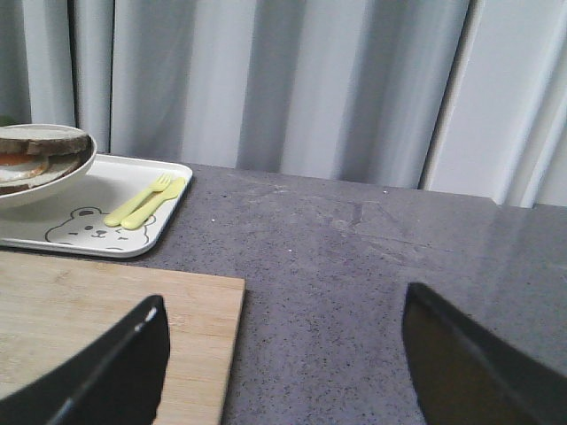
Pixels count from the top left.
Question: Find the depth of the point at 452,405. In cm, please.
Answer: roughly 8.9 centimeters

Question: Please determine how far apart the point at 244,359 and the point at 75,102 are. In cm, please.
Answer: roughly 56.8 centimeters

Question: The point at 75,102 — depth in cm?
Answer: roughly 73.9 centimeters

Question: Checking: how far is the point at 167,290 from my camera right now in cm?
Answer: roughly 41.9 centimeters

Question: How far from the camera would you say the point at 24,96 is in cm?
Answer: roughly 75.6 centimeters

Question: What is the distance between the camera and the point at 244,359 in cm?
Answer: roughly 37.5 centimeters

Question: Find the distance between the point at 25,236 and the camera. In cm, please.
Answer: roughly 49.6 centimeters

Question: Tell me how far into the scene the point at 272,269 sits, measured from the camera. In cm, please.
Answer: roughly 50.1 centimeters

